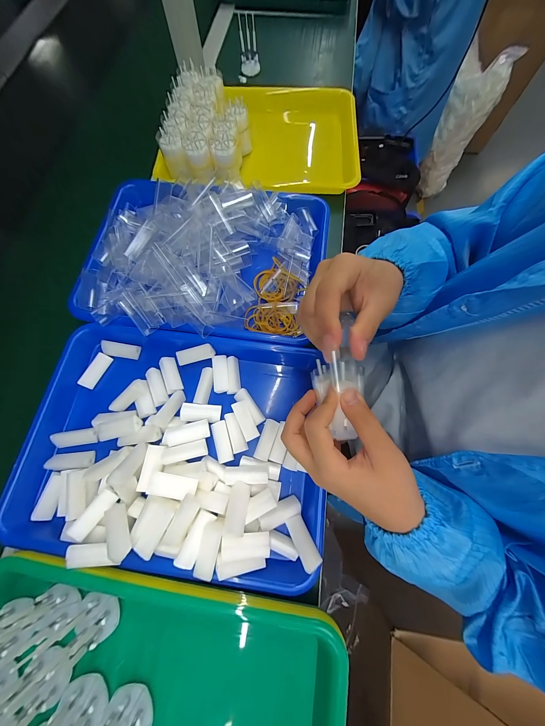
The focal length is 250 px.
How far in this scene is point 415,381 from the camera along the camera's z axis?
1.033 ft

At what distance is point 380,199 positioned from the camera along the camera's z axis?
818mm

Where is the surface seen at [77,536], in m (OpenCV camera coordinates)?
(-0.187, 0.167, 0.243)

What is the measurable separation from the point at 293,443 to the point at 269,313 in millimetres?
188

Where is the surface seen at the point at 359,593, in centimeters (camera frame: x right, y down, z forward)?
(17.6, 46.5, 51.2)

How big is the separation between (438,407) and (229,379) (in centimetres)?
23.4

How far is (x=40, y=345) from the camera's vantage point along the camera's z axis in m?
1.387

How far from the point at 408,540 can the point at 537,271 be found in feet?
0.734

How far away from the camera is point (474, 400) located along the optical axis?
23.2 cm

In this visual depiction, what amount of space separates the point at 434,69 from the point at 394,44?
17.1cm

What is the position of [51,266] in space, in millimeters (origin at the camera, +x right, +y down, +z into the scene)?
(-1106, -487, 1274)

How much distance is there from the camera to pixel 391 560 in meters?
0.210

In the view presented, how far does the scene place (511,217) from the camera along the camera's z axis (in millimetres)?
256

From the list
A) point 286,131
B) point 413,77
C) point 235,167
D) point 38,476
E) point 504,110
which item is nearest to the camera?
point 38,476

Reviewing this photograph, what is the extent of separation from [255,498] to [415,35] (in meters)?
1.300

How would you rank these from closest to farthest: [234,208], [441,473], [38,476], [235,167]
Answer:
[441,473] < [38,476] < [234,208] < [235,167]

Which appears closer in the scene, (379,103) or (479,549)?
(479,549)

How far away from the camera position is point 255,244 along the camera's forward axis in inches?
14.78

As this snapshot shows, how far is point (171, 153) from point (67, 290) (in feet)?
4.355

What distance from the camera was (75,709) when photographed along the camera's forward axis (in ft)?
0.685

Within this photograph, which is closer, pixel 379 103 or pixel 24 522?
pixel 24 522

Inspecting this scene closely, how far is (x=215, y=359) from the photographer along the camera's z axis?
1.044ft

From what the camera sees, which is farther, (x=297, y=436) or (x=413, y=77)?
(x=413, y=77)
